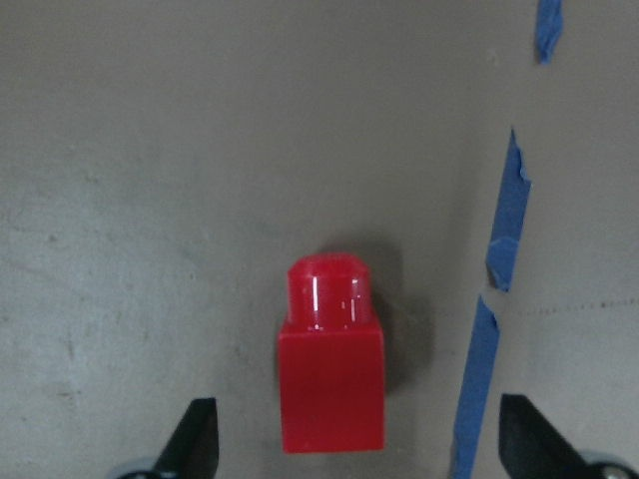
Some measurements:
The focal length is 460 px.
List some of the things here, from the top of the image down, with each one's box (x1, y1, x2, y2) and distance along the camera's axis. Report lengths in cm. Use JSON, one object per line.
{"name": "blue tape strip", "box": [535, 0, 563, 64], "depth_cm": 15.2}
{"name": "blue tape strip", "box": [486, 131, 531, 291], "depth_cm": 15.9}
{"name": "red block", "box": [279, 253, 384, 453], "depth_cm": 13.5}
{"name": "blue tape strip", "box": [452, 296, 499, 479], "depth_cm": 16.8}

